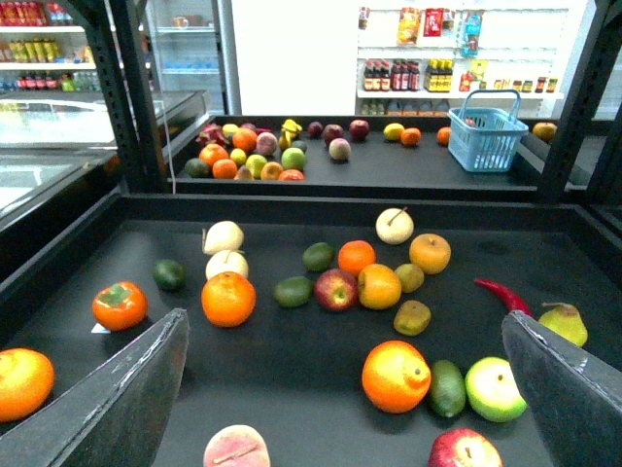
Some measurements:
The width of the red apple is 0.08 metres.
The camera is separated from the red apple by 0.72 metres.
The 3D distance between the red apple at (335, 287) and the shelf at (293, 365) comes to 0.16 metres.
